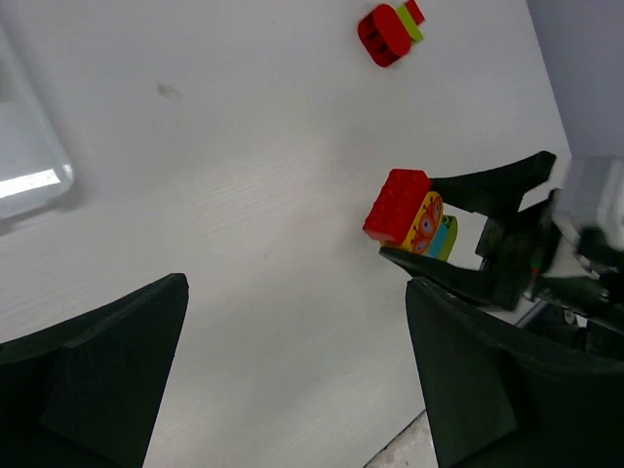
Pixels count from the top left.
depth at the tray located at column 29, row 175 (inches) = 11.3
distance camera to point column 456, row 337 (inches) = 3.9
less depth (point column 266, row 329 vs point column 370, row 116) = point column 266, row 329
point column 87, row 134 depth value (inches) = 12.1
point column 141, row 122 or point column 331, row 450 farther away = point column 331, row 450
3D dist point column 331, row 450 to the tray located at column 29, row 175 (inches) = 14.9
